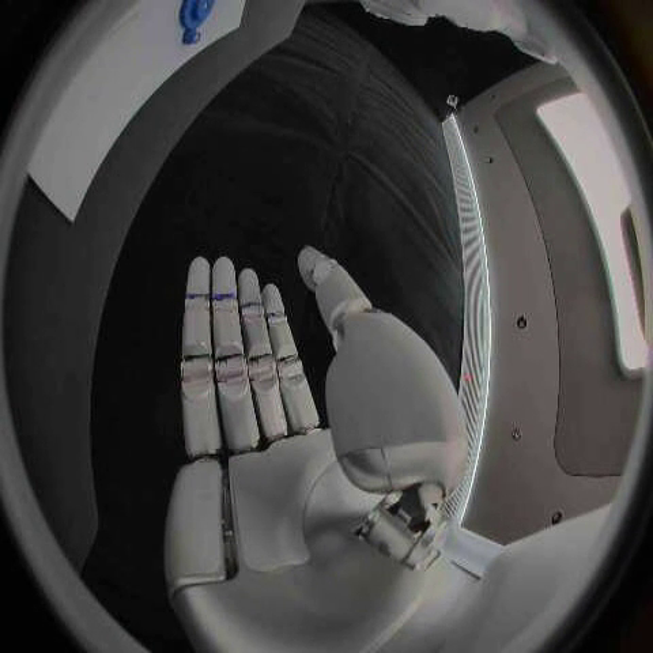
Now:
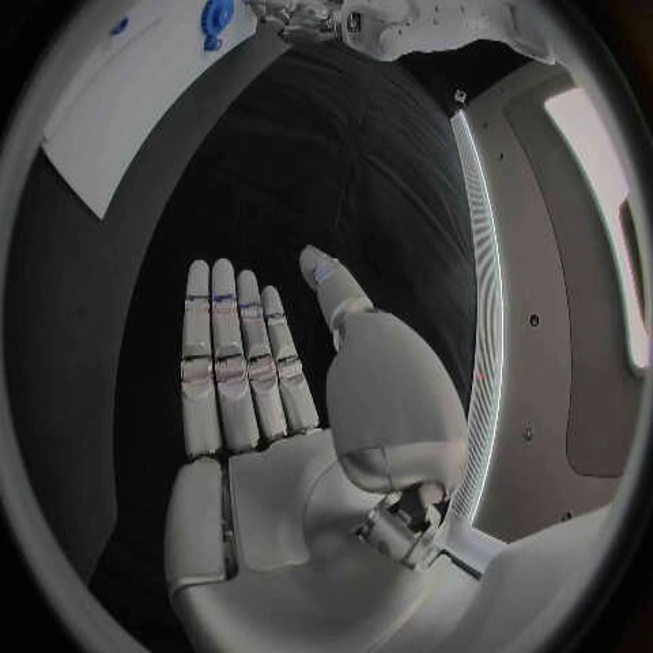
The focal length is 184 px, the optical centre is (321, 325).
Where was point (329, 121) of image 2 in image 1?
[318, 120]
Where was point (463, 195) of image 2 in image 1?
[452, 197]
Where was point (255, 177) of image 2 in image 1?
[239, 176]
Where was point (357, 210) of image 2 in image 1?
[344, 211]
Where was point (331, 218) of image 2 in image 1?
[317, 219]
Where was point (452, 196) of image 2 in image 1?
[441, 199]
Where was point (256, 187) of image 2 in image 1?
[240, 186]
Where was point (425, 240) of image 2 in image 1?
[413, 242]
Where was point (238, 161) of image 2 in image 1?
[223, 159]
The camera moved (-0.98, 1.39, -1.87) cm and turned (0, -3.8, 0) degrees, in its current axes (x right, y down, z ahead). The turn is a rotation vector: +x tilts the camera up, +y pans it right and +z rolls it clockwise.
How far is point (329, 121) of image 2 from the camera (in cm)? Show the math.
In image 1: (318, 120)
Lens distortion: too large to triangulate
Depth ~ 73.3 cm
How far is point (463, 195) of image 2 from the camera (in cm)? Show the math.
In image 1: (452, 197)
Lens distortion: too large to triangulate
Depth ~ 121.8 cm
